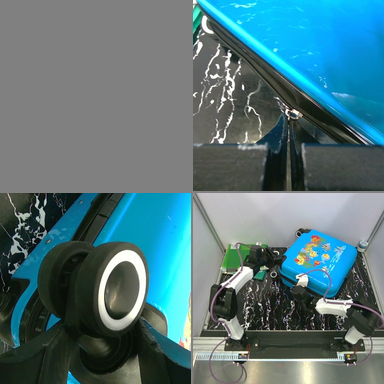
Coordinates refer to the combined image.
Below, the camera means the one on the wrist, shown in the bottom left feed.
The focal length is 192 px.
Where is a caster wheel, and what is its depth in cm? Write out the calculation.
Location: (119, 294)
Endpoints: (106, 336), (117, 242)
Size in pixels = √((117 − 106)² + (336 − 242)²) = 95 px
Real size ≈ 5.1 cm
Distance = focal length × real size / size in pixels = 192 × 5.1 / 95 = 10.3 cm
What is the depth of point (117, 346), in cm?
13.0
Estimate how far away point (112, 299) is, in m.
0.105
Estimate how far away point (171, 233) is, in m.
0.195
